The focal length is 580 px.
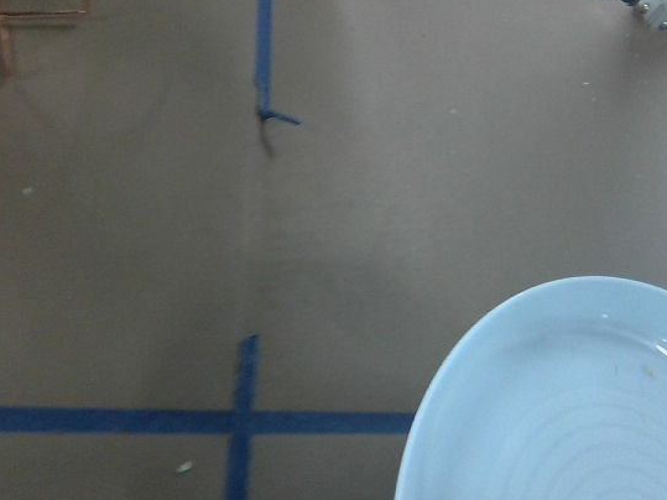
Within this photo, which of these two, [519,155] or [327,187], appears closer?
[327,187]

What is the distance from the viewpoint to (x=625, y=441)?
0.664 feet

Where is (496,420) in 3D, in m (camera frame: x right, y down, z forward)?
(0.055, 0.058, 0.193)

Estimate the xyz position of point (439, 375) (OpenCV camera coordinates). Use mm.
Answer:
(34, 40, 184)

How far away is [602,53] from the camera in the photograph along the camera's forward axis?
0.495 metres

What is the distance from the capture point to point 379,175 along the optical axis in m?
0.344

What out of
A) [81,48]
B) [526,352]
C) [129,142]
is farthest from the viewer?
[81,48]

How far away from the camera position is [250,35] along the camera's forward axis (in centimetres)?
37.0

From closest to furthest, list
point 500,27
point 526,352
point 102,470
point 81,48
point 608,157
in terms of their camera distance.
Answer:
point 526,352 < point 102,470 < point 81,48 < point 608,157 < point 500,27

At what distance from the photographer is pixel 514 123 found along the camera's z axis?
409mm

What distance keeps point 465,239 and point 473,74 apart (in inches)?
5.93

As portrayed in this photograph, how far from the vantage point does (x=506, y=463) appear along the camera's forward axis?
0.620 ft

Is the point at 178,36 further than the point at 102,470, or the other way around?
the point at 178,36

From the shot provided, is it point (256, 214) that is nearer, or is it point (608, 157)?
point (256, 214)

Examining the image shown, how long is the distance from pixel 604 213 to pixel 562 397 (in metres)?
0.228

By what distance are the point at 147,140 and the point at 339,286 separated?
0.127m

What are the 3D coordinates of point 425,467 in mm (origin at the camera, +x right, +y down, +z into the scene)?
(28, 66, 174)

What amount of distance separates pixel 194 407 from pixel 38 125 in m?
0.162

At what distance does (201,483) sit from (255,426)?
1.23 inches

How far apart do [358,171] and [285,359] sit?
0.415 ft

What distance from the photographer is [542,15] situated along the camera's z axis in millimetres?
496

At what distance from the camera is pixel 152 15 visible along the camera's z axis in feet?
1.157

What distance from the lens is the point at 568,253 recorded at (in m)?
0.360
